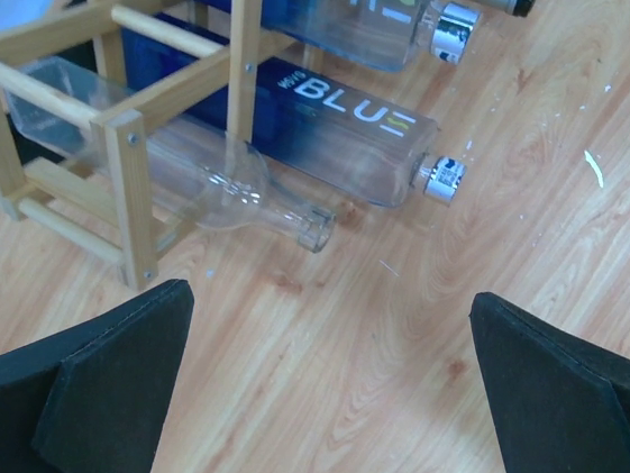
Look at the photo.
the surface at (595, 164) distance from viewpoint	0.40 meters
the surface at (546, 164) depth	0.41 meters
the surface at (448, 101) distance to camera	0.44 meters
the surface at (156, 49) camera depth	0.40 meters
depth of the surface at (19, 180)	0.35 meters
